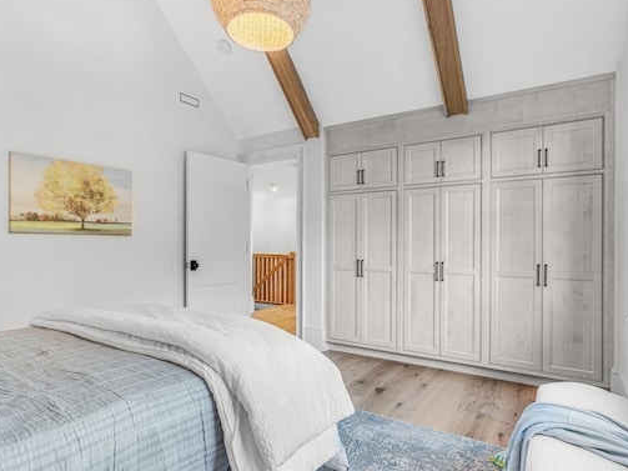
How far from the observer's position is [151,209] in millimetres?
3739

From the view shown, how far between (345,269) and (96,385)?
306 centimetres

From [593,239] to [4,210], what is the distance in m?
4.31

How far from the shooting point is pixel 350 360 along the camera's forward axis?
12.4ft

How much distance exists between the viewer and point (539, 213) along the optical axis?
3011 mm

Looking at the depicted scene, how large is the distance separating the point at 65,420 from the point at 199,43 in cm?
389

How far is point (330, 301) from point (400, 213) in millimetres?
1230

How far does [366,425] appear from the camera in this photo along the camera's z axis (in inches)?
92.4

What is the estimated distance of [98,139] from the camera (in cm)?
336

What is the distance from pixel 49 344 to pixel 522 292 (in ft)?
10.4

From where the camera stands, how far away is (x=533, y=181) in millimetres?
3046

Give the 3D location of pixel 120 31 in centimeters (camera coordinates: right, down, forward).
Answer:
(-173, -182, 353)

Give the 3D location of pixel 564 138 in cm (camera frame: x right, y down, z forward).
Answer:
(195, -75, 295)

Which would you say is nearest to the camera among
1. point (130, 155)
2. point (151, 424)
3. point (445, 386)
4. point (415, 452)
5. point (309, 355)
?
point (151, 424)

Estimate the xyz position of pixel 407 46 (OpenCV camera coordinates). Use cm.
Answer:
(79, -158, 324)

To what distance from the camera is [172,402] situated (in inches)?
43.4

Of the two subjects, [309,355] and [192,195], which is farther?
[192,195]

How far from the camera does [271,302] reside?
7.53 m

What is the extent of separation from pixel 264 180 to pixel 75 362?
691 centimetres

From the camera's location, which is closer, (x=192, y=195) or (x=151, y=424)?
(x=151, y=424)

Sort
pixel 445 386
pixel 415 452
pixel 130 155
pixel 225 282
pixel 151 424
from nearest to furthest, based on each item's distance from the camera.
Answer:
pixel 151 424 → pixel 415 452 → pixel 445 386 → pixel 130 155 → pixel 225 282

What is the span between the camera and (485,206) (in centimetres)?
325

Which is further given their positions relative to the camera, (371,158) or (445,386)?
(371,158)
